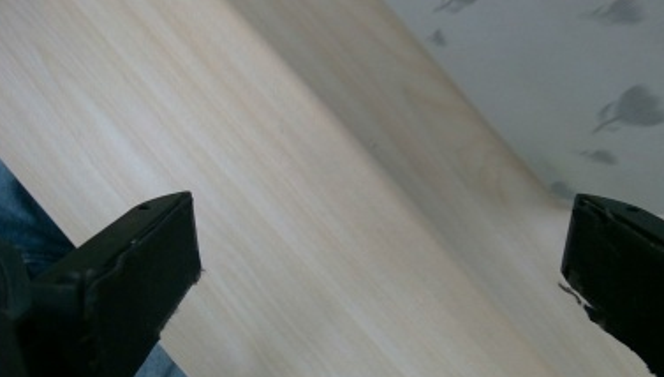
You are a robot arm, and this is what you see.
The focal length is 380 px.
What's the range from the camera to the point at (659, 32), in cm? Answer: 12.5 cm
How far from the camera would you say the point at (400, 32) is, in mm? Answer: 273 mm
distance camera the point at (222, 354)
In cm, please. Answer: 26.2 cm
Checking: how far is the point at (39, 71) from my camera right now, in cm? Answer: 27.2 cm
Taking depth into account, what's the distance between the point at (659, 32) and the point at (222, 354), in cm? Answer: 28.4 cm
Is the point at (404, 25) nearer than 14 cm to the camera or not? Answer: No
